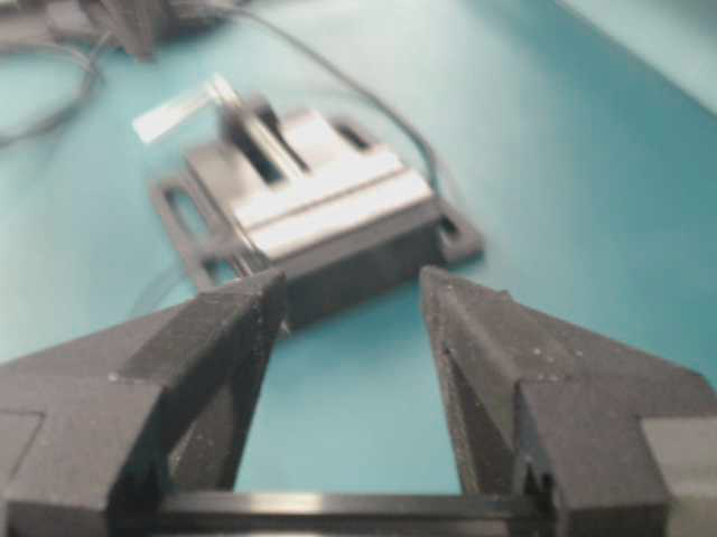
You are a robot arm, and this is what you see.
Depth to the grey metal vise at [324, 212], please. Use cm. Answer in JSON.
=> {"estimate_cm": 39.9}
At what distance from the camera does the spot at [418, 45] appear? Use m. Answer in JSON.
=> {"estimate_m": 0.661}
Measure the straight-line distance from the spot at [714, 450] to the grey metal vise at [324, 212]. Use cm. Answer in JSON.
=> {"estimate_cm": 33.3}
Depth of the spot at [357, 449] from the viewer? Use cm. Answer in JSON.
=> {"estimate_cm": 34.8}
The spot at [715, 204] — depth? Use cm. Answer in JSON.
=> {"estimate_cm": 43.7}
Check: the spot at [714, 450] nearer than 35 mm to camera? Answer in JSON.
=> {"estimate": false}
